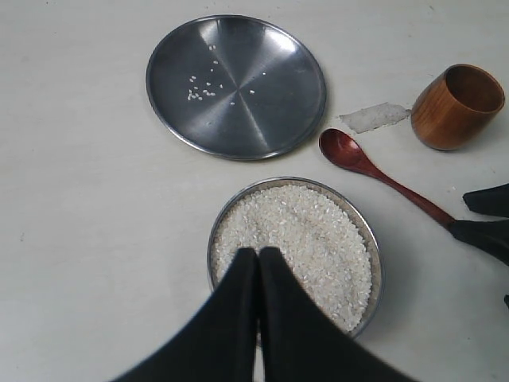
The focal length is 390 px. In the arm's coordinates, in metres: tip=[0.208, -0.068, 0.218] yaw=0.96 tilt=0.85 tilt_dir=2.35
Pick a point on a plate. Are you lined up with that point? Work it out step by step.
Plate: pixel (235, 87)
Spot straight below the gripper: (198, 337)
Offset right in the picture ≈ 0.025 m
Offset up in the picture ≈ 0.266 m
Picture right, in the arm's axes = (cos(yaw), sin(yaw)) = (cos(0.96), sin(0.96)) = (0.574, 0.819)
Picture up, in the arm's axes = (-sin(yaw), cos(yaw)) = (-0.819, 0.574)
Move = offset right × picture right + offset up × picture up = 0.025 × (0.574, 0.819) + 0.266 × (-0.819, 0.574) = (-0.204, 0.173) m
New position = tip + move = (0.208, -0.068) + (-0.204, 0.173) = (0.004, 0.105) m
Distance to move = √((-0.204)² + 0.173²) = 0.267 m
Lined up (within 0.02 m)? 0.267 ≥ 0.02, so no
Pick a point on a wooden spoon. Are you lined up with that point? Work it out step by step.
Wooden spoon: pixel (339, 149)
Spot straight below the gripper: (198, 337)
Offset right in the picture ≈ 0.142 m
Offset up in the picture ≈ 0.193 m
Picture right, in the arm's axes = (cos(yaw), sin(yaw)) = (cos(0.96), sin(0.96)) = (0.574, 0.819)
Picture up, in the arm's axes = (-sin(yaw), cos(yaw)) = (-0.819, 0.574)
Move = offset right × picture right + offset up × picture up = 0.142 × (0.574, 0.819) + 0.193 × (-0.819, 0.574) = (-0.077, 0.227) m
New position = tip + move = (0.208, -0.068) + (-0.077, 0.227) = (0.131, 0.159) m
Distance to move = √((-0.077)² + 0.227²) = 0.240 m
Lined up (within 0.02 m)? 0.240 ≥ 0.02, so no
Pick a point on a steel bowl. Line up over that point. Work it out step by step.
Steel bowl: pixel (274, 182)
Spot straight below the gripper: (198, 337)
Offset right in the picture ≈ 0.052 m
Offset up in the picture ≈ 0.118 m
Picture right, in the arm's axes = (cos(yaw), sin(yaw)) = (cos(0.96), sin(0.96)) = (0.574, 0.819)
Picture up, in the arm's axes = (-sin(yaw), cos(yaw)) = (-0.819, 0.574)
Move = offset right × picture right + offset up × picture up = 0.052 × (0.574, 0.819) + 0.118 × (-0.819, 0.574) = (-0.067, 0.110) m
New position = tip + move = (0.208, -0.068) + (-0.067, 0.110) = (0.141, 0.042) m
Distance to move = √((-0.067)² + 0.110²) = 0.129 m
Lined up before moving (within 0.02 m)? 0.129 ≥ 0.02, so no
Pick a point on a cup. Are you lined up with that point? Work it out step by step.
Cup: pixel (458, 103)
Spot straight below the gripper: (198, 337)
Offset right in the picture ≈ 0.238 m
Offset up in the picture ≈ 0.214 m
Picture right, in the arm's axes = (cos(yaw), sin(yaw)) = (cos(0.96), sin(0.96)) = (0.574, 0.819)
Picture up, in the arm's axes = (-sin(yaw), cos(yaw)) = (-0.819, 0.574)
Move = offset right × picture right + offset up × picture up = 0.238 × (0.574, 0.819) + 0.214 × (-0.819, 0.574) = (-0.039, 0.318) m
New position = tip + move = (0.208, -0.068) + (-0.039, 0.318) = (0.169, 0.250) m
Distance to move = √((-0.039)² + 0.318²) = 0.320 m
Lined up (within 0.02 m)? 0.320 ≥ 0.02, so no
